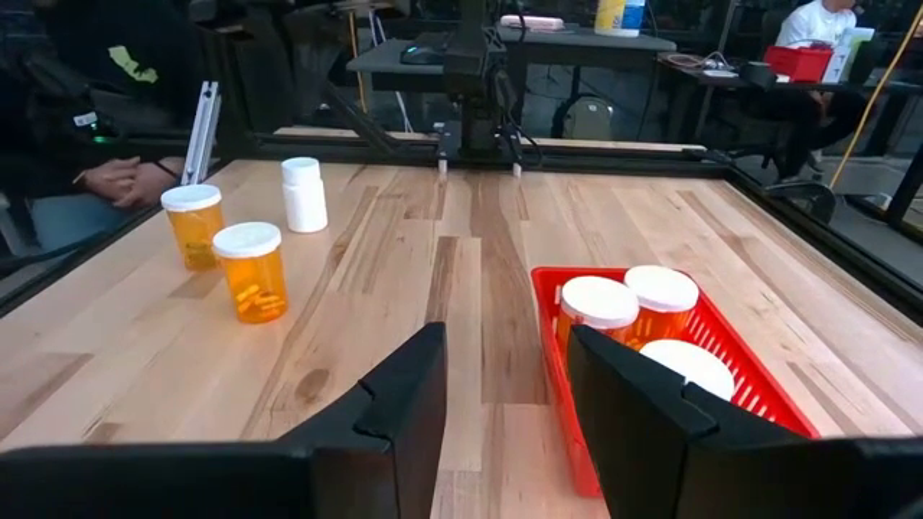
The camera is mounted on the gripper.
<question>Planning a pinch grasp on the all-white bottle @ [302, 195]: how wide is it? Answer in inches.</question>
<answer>around 1.5 in</answer>
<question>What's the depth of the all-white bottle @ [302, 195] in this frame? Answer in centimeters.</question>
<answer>around 46.9 cm</answer>
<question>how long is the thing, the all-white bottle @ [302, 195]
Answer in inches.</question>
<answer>around 3.0 in</answer>
